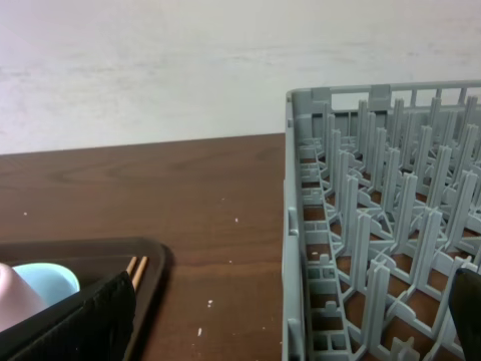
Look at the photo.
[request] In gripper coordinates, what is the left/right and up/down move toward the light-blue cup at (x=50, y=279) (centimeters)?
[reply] 19.8cm to the left, then 11.8cm down
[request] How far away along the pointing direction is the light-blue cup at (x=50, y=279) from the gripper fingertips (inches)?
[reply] 5.4in
